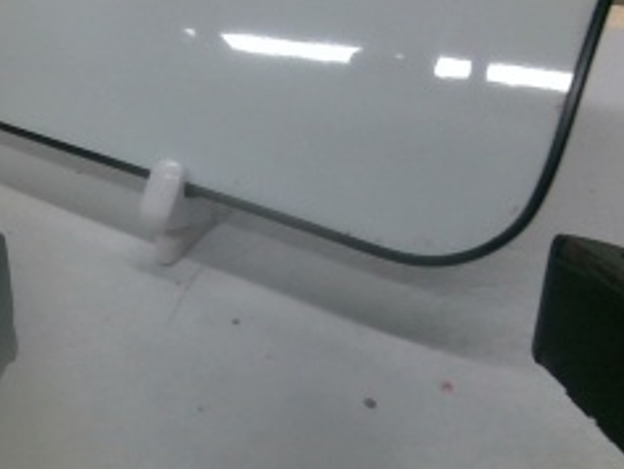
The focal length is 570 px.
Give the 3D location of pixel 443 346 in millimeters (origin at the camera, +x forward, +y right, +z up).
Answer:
(174, 37, -32)

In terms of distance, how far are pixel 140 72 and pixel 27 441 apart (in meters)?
0.12

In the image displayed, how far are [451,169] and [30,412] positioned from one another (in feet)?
0.43

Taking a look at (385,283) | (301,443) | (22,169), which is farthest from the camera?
(22,169)

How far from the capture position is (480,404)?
16.1cm

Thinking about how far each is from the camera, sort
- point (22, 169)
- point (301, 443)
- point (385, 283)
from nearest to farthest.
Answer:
1. point (301, 443)
2. point (385, 283)
3. point (22, 169)

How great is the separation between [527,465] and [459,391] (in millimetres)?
23

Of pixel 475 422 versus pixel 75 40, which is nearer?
pixel 475 422

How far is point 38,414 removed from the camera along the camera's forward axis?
14.7 cm

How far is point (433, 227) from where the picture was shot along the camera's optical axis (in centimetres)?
16.1

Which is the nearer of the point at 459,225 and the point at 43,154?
the point at 459,225

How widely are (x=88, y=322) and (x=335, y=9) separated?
122mm

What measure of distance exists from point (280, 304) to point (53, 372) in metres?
0.07

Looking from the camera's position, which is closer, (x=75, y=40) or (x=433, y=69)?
(x=433, y=69)

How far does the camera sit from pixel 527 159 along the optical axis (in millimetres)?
156

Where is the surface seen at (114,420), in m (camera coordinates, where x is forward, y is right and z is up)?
(0.148, -0.053, -0.050)

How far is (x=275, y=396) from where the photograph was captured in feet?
0.52

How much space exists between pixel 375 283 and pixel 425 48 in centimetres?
7.4

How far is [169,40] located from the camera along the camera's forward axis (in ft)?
0.61

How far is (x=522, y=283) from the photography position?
196 mm

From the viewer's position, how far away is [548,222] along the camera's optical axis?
220mm

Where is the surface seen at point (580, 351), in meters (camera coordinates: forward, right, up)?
(0.094, 0.040, -0.018)

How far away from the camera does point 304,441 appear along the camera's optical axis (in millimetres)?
148
